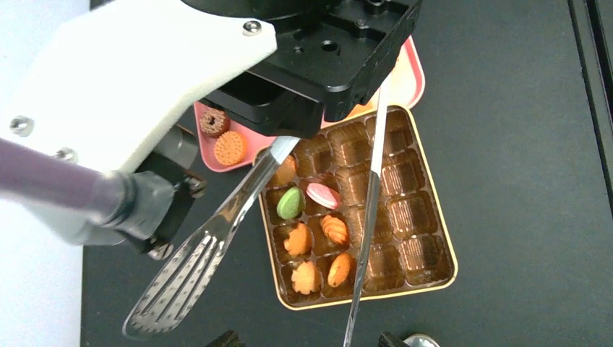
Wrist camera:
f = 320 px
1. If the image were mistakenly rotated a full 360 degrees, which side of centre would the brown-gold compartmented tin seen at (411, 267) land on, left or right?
right
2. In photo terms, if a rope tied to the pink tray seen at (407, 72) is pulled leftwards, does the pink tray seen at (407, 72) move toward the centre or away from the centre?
toward the centre
